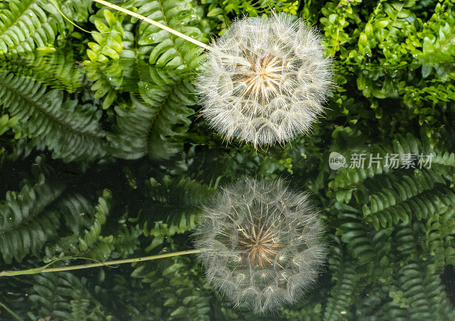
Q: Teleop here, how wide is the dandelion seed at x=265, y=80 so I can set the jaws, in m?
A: Approx. 0.075 metres
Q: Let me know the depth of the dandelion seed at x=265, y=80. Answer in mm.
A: Approx. 311 millimetres
